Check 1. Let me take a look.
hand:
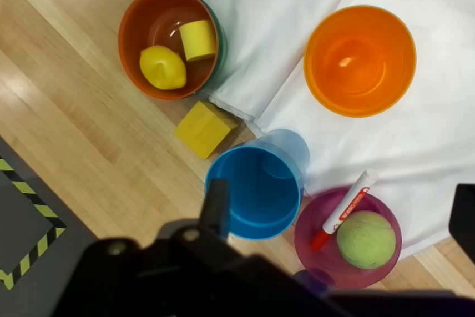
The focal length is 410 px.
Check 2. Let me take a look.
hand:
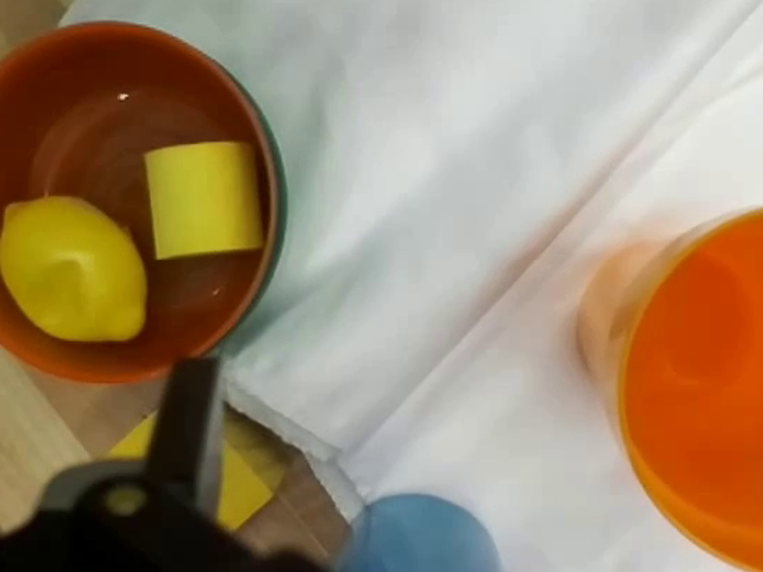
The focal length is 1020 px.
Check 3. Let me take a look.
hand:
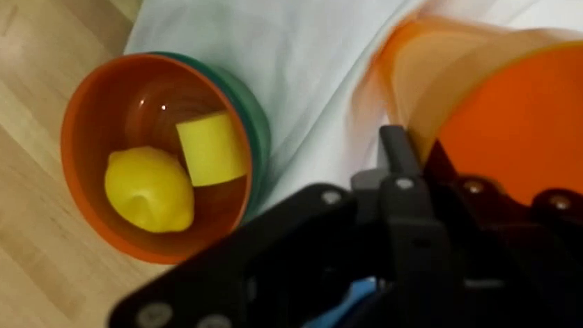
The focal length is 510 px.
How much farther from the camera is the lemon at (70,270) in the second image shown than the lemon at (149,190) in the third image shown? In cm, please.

5.3 cm

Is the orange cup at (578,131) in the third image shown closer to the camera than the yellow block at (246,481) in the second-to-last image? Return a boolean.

true

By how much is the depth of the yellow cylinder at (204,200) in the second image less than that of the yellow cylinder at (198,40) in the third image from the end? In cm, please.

9.9 cm

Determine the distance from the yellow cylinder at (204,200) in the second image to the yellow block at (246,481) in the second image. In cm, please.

9.8 cm

